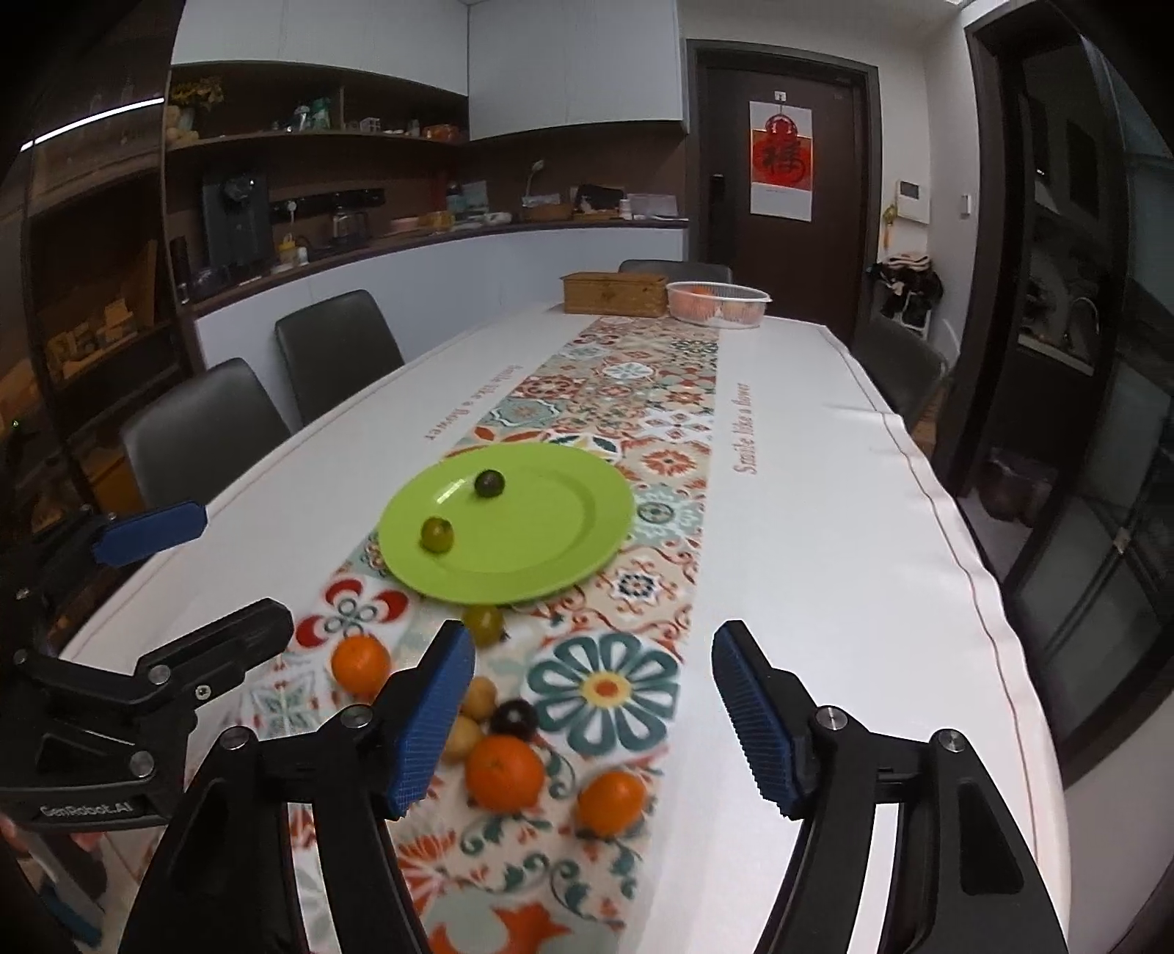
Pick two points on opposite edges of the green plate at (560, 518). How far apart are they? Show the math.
True size ≈ 21.4 cm
Opposite edges: (379, 542), (633, 506)
Apparent size = sqrt((633 - 379)^2 + (542 - 506)^2) = 257 px
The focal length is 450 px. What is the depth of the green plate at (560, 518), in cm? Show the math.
Distance from the camera = focal length * true size / apparent size = 450 * 21.4 / 257 = 37.5 cm
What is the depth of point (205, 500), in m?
0.671
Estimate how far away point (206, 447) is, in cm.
67.9
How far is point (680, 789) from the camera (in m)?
0.204
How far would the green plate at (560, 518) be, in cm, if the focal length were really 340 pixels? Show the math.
Distance from the camera = focal length * true size / apparent size = 340 * 21.4 / 257 = 28.3 cm
